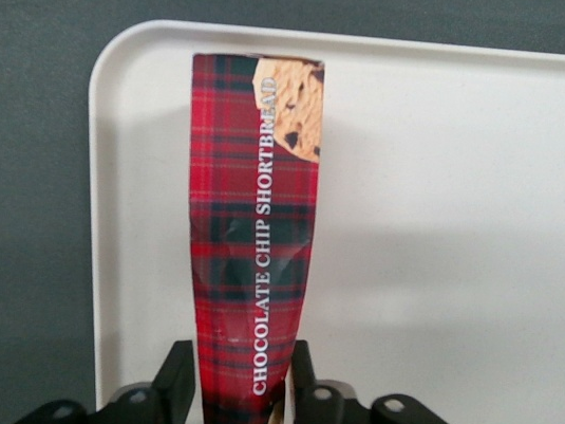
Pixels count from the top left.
Report the depth value at the tray at (433,229).
Answer: 8.8 inches
What's the depth of the box at (253,240) in this frame?
Answer: 4.8 inches
How far do you reckon the tray at (433,229) is from the box at (253,240)?
Answer: 5.4 inches
Depth comparison between the spot at pixel (368,382) and the spot at pixel (257,277): which is farther?
Answer: the spot at pixel (368,382)
What distance is the spot at pixel (135,191) from the camera at?
Answer: 7.6 inches
Say how far the spot at pixel (90,276) is from the spot at pixel (422,225).
Answer: 6.9 inches
Quick one: depth of the spot at pixel (110,63)?
Answer: 7.1 inches
How far from the camera would you say the spot at pixel (274,121) is?
Answer: 4.7 inches
